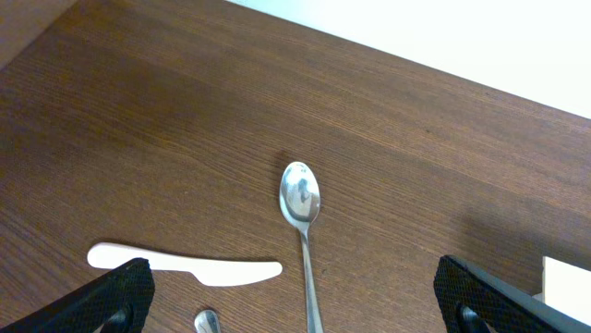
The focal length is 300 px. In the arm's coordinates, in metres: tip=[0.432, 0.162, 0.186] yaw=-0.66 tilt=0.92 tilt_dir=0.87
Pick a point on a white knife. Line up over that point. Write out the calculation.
White knife: at (218, 273)
Where the gripper would land: (282, 302)
Offset right in the image: about -0.059 m
Offset up in the image: about 0.024 m
Image right, in the arm's axes = (cos(yaw), sin(yaw)) = (cos(-0.66), sin(-0.66)) = (0.790, -0.613)
Image up, in the arm's axes = (-sin(yaw), cos(yaw)) = (0.613, 0.790)
Move = offset right * image right + offset up * image up = -0.059 * (0.790, -0.613) + 0.024 * (0.613, 0.790) = (-0.032, 0.055) m
Goal = tip + move = (0.432, 0.162) + (-0.032, 0.055) = (0.400, 0.217) m
Length of the move = sqrt((-0.032)^2 + 0.055^2) = 0.064 m
Lined up before moving (within 0.02 m)? 0.064 >= 0.02, so no
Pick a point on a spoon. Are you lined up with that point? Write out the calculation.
Spoon: at (298, 189)
Where the gripper would land: (282, 302)
Offset right in the image: about 0.014 m
Offset up in the image: about 0.102 m
Image right, in the arm's axes = (cos(yaw), sin(yaw)) = (cos(-0.66), sin(-0.66)) = (0.790, -0.613)
Image up, in the arm's axes = (-sin(yaw), cos(yaw)) = (0.613, 0.790)
Move = offset right * image right + offset up * image up = 0.014 * (0.790, -0.613) + 0.102 * (0.613, 0.790) = (0.074, 0.072) m
Goal = tip + move = (0.432, 0.162) + (0.074, 0.072) = (0.506, 0.234) m
Length of the move = sqrt(0.074^2 + 0.072^2) = 0.103 m
Lined up (within 0.02 m)? 0.103 >= 0.02, so no
